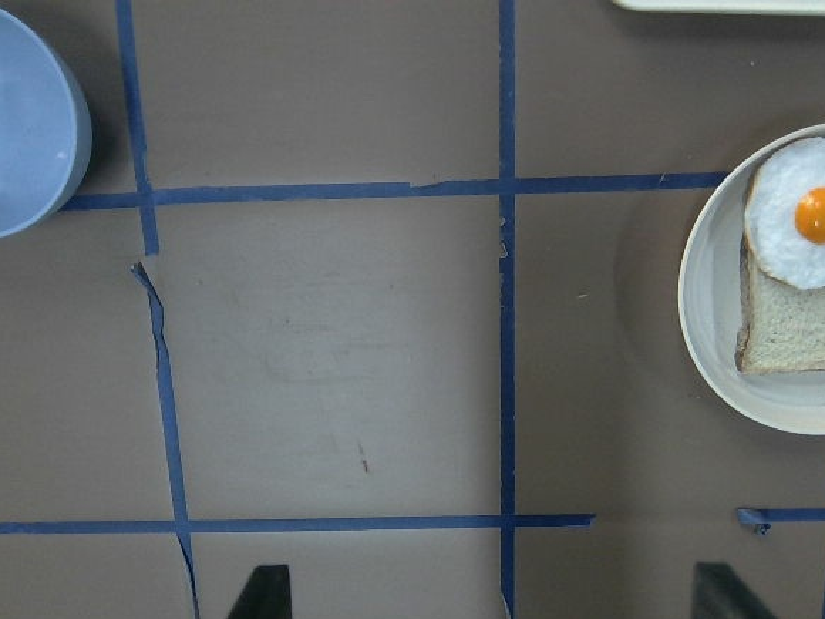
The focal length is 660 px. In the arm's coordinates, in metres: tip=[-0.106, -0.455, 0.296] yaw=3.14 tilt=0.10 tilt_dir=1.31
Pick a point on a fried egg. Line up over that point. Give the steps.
Fried egg: at (815, 214)
Spot straight below the gripper: (463, 337)
Error right in the image ≈ 0.216 m
Error up in the image ≈ 0.083 m
Image right, in the arm's axes = (cos(yaw), sin(yaw)) = (cos(3.14), sin(3.14)) = (-1.000, 0.002)
Image up, in the arm's axes = (-sin(yaw), cos(yaw)) = (-0.002, -1.000)
Move = error right · image right + error up · image up = 0.216 · (-1.000, 0.002) + 0.083 · (-0.002, -1.000) = (-0.216, -0.083) m
New position = tip + move = (-0.106, -0.455) + (-0.216, -0.083) = (-0.322, -0.538) m
Length of the move = √((-0.216)² + (-0.083)²) = 0.231 m
Lined up before the move (within 0.02 m)? 0.231 ≥ 0.02, so no
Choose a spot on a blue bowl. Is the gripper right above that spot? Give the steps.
Blue bowl: at (34, 131)
Spot straight below the gripper: (463, 337)
Error right in the image ≈ -0.283 m
Error up in the image ≈ 0.143 m
Image right, in the arm's axes = (cos(yaw), sin(yaw)) = (cos(3.14), sin(3.14)) = (-1.000, 0.002)
Image up, in the arm's axes = (-sin(yaw), cos(yaw)) = (-0.002, -1.000)
Move = error right · image right + error up · image up = -0.283 · (-1.000, 0.002) + 0.143 · (-0.002, -1.000) = (0.283, -0.144) m
New position = tip + move = (-0.106, -0.455) + (0.283, -0.144) = (0.177, -0.599) m
Length of the move = √(0.283² + (-0.144)²) = 0.318 m
Lined up (within 0.02 m)? 0.318 ≥ 0.02, so no
